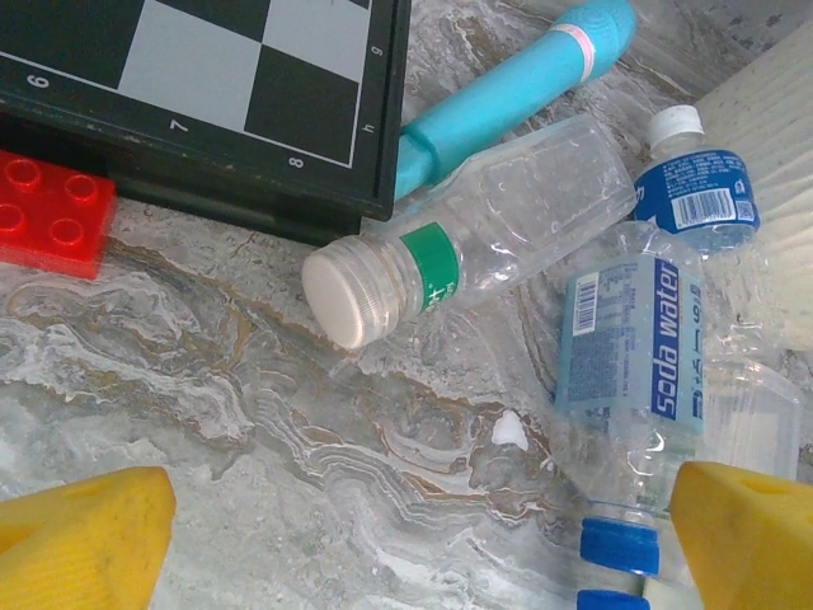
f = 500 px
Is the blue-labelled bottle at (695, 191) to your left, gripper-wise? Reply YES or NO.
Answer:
NO
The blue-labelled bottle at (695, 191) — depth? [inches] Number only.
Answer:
11
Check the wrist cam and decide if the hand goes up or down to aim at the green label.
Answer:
up
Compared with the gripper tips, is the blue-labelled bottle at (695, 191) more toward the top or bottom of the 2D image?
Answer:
top
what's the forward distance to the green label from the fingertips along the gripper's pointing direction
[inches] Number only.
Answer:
4
